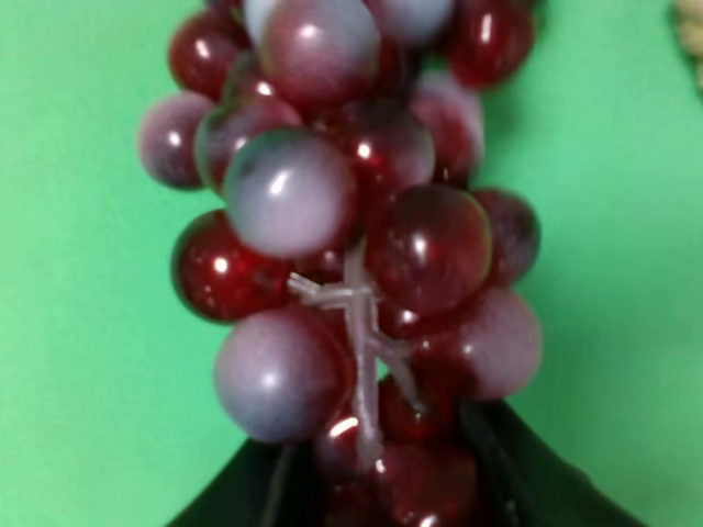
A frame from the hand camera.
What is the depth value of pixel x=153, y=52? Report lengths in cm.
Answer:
18.7
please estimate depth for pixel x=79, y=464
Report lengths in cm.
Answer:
20.9
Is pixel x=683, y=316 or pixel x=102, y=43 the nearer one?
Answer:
pixel x=102, y=43
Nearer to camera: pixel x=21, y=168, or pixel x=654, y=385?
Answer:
pixel x=21, y=168
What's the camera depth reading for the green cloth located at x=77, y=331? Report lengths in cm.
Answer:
20.0
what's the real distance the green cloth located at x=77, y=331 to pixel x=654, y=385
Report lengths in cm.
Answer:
18.8
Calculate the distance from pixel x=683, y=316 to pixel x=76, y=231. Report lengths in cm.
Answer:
19.6
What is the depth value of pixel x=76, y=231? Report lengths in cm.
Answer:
19.5
